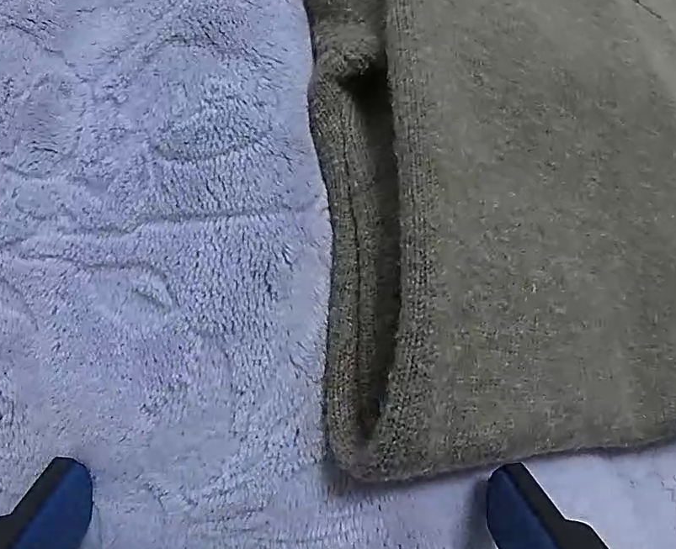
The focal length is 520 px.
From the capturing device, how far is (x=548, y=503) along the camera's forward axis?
0.091m

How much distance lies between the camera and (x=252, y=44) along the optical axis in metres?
0.118

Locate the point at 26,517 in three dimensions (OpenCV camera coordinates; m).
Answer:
(-0.050, 0.039, 0.067)

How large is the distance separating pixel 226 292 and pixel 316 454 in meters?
0.036

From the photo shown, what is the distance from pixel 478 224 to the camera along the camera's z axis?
0.124m

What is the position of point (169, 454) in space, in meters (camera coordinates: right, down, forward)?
(-0.031, 0.033, 0.089)

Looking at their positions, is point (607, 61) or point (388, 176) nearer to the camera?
point (388, 176)

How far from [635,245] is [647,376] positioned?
43 mm

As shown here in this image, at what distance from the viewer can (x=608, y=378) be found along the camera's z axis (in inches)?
5.22

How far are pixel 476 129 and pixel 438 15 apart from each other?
0.039m

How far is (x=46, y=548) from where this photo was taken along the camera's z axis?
6.9cm

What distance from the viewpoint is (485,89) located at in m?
0.139

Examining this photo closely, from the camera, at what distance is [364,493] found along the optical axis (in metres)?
0.098

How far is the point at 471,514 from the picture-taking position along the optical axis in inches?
4.14

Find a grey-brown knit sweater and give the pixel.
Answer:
(561, 152)

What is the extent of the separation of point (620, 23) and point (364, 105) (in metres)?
0.174

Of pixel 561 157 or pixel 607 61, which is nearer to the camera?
pixel 561 157

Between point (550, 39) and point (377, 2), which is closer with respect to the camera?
point (377, 2)
